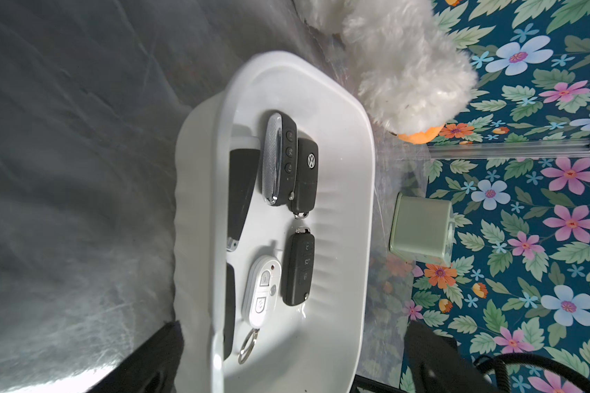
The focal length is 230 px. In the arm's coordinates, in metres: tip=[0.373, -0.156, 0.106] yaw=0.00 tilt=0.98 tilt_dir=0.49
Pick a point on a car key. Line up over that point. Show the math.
Car key: pixel (301, 249)
Going straight down, the gripper lands at: (186, 279)
Offset right in the image ≈ 0.096 m
Offset up in the image ≈ 0.000 m
Image right, in the arm's axes = (cos(yaw), sin(yaw)) = (cos(0.00), sin(0.00)) = (1.000, 0.000)
Image up, in the arm's axes = (-sin(yaw), cos(yaw)) = (0.000, 1.000)
Move = offset right × image right + offset up × image up = 0.096 × (1.000, 0.000) + 0.000 × (0.000, 1.000) = (0.096, 0.000) m
Goal = tip + move = (0.373, -0.156) + (0.096, 0.000) = (0.469, -0.156) m
Distance to move = √(0.096² + 0.000²) = 0.096 m
Already lined up (within 0.02 m)? 0.096 ≥ 0.02, so no
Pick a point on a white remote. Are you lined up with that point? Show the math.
White remote: pixel (262, 293)
Going straight down, the gripper lands at: (186, 279)
Offset right in the image ≈ 0.055 m
Offset up in the image ≈ -0.026 m
Image right, in the arm's axes = (cos(yaw), sin(yaw)) = (cos(0.00), sin(0.00)) = (1.000, 0.000)
Image up, in the arm's axes = (-sin(yaw), cos(yaw)) = (0.000, 1.000)
Move = offset right × image right + offset up × image up = 0.055 × (1.000, 0.000) + (-0.026) × (0.000, 1.000) = (0.055, -0.026) m
Goal = tip + move = (0.373, -0.156) + (0.055, -0.026) = (0.428, -0.182) m
Distance to move = √(0.055² + (-0.026)²) = 0.061 m
Lined up (within 0.02 m)? 0.061 ≥ 0.02, so no
